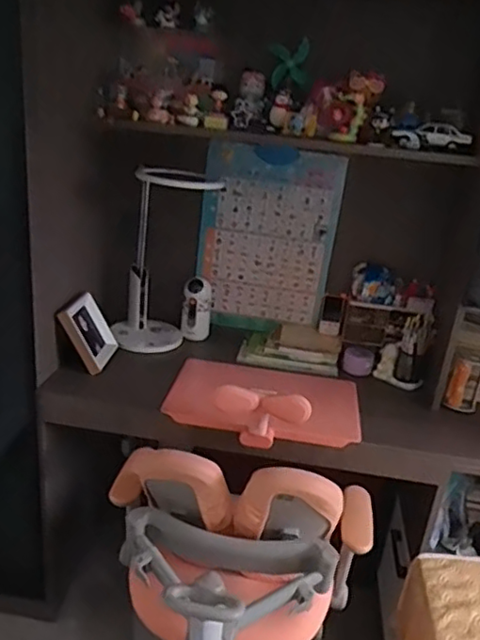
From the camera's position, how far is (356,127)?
1415 millimetres

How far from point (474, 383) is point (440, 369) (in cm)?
9.7

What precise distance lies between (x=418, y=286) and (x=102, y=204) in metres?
0.866

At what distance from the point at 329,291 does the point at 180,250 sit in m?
0.446

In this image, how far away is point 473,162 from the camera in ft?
4.623

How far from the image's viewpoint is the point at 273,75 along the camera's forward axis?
5.083ft

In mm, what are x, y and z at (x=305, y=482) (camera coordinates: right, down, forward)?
(116, 289, 1056)

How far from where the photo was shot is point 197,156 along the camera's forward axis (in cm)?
162.7

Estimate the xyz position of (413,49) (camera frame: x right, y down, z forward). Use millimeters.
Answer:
(410, -635, 1505)

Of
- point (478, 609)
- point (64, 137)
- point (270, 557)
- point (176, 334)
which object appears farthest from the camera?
point (176, 334)

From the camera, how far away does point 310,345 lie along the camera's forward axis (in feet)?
5.621

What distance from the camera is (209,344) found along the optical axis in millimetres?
1750

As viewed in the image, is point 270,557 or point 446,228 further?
point 446,228

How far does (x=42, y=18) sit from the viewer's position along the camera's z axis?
3.841 feet

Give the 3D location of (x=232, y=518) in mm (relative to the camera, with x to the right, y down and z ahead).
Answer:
(-14, 386, 1149)

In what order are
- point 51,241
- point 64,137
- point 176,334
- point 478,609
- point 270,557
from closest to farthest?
1. point 270,557
2. point 478,609
3. point 64,137
4. point 51,241
5. point 176,334

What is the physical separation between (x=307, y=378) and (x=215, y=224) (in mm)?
508

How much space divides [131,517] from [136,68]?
1.107 metres

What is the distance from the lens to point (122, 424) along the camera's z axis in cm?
140.0

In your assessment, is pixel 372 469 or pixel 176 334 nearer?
pixel 372 469

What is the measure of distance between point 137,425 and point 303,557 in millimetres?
504

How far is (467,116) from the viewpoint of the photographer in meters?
1.561

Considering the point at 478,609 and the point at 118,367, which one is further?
the point at 118,367
